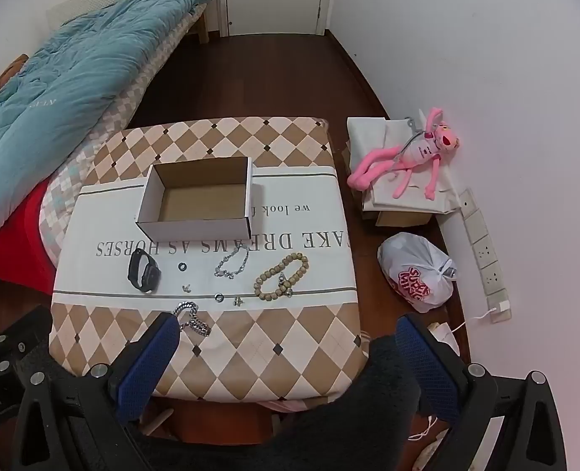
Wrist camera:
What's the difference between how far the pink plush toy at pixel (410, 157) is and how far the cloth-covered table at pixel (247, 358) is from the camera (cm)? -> It's 47 centimeters farther away.
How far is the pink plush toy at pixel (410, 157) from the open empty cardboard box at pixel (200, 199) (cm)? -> Around 72 centimeters, point to point.
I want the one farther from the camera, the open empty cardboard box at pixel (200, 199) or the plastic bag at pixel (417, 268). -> The plastic bag is further away.
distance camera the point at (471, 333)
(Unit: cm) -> Maybe 68 centimeters.
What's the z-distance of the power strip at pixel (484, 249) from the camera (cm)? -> Looks like 64 centimeters.
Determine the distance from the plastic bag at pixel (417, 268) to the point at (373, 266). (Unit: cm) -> I'd say 20 centimeters.
